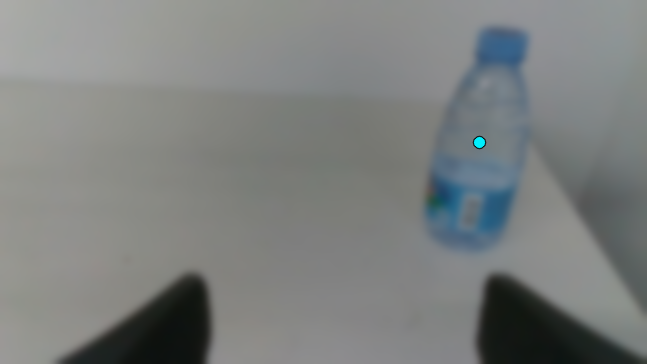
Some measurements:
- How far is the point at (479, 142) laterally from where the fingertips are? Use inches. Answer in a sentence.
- The lateral shift required before the jaws line up with the point at (479, 142) is 4.0in to the right.
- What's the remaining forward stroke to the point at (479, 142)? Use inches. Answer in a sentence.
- Only counting the approach direction, the point at (479, 142) is forward of the fingertip plane by 8.2in.
